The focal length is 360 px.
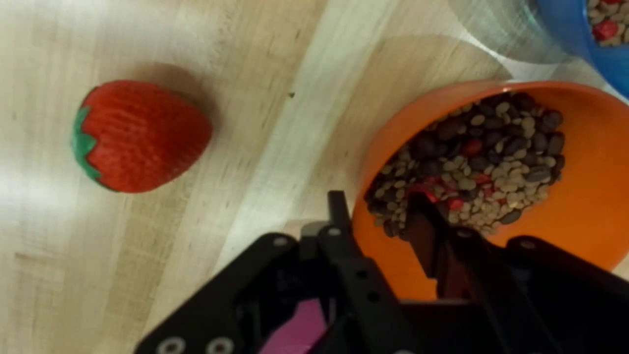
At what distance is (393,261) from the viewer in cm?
20.2

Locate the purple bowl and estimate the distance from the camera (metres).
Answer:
(297,329), 0.185 metres

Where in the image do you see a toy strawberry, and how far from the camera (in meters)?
[142, 137], 0.131 meters

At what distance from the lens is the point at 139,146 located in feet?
0.431

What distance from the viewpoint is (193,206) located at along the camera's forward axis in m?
0.193

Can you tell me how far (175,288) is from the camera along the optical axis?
0.726ft

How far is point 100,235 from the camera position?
20.0 centimetres

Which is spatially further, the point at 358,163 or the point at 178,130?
the point at 358,163

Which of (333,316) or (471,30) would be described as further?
(471,30)

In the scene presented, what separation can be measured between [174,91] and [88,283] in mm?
138

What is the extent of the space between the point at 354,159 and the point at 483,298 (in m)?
0.105

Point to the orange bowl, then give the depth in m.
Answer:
[594,167], 0.168 m

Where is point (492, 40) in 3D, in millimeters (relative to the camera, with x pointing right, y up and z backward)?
(77, 60, -157)

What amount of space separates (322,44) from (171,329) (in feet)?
0.405

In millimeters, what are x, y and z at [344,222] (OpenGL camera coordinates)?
(11, -17, -134)

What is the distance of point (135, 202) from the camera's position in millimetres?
190

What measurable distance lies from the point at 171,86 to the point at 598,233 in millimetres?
215

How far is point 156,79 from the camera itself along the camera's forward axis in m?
0.160

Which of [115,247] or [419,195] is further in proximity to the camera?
[115,247]

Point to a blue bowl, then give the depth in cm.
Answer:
[565, 34], 13.1 cm

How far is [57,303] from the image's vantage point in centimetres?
22.4
